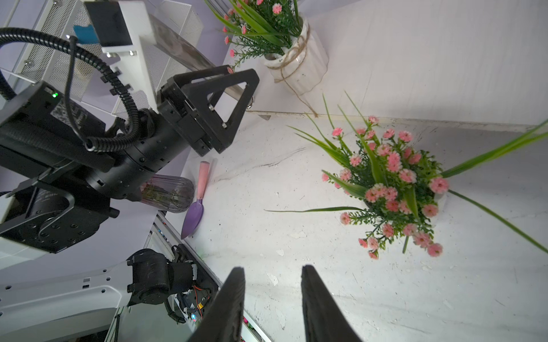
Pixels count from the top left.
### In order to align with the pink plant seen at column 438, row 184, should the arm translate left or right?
right

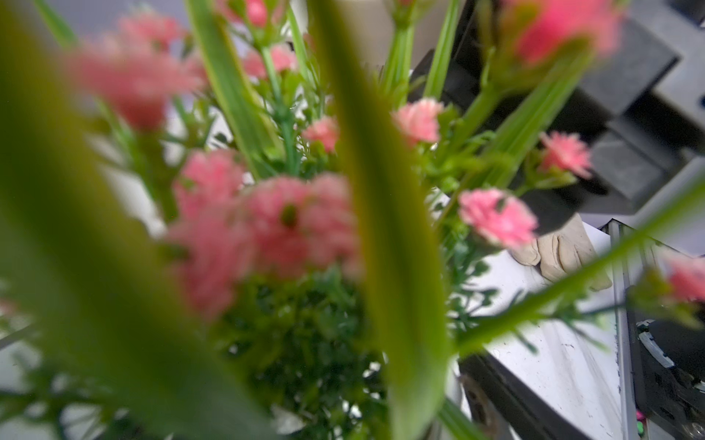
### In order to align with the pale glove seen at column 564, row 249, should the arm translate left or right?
right

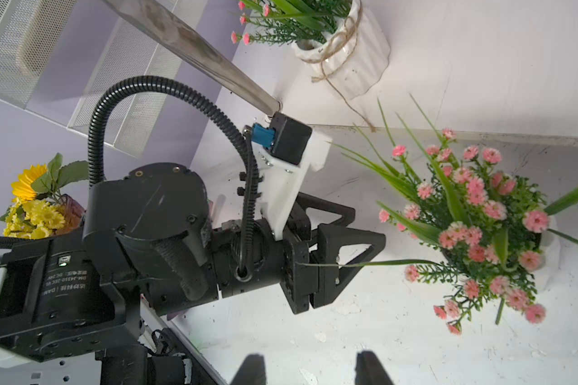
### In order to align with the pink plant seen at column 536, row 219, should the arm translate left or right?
right

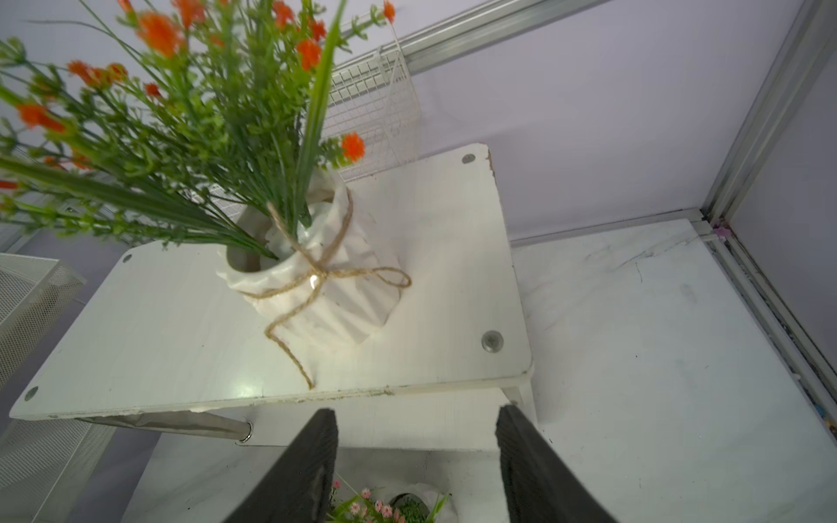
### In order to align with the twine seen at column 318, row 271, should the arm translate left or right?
left

